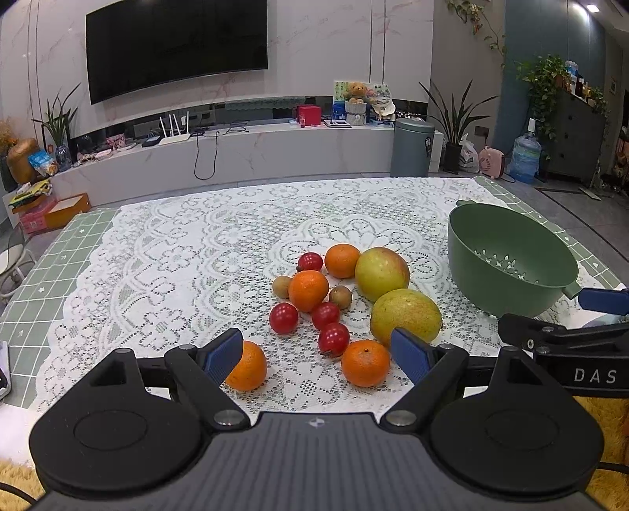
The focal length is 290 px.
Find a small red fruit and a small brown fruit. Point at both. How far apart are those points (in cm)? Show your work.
Small red fruit: at (335, 334), depth ~ 27.7 cm
Small brown fruit: at (339, 295), depth ~ 32.6 cm
Offset in the image plane ~ 3.3 cm
Depth offset = 32.6 - 27.7 = 4.9 cm
Total distance = sqrt(offset in the image plane**2 + depth offset**2) = sqrt(3.3**2 + 4.9**2) = 5.9 cm
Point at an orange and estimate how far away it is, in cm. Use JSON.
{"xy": [365, 363], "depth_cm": 24.0}
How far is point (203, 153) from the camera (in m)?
1.60
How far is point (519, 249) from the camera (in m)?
0.39
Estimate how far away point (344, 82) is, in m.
1.72
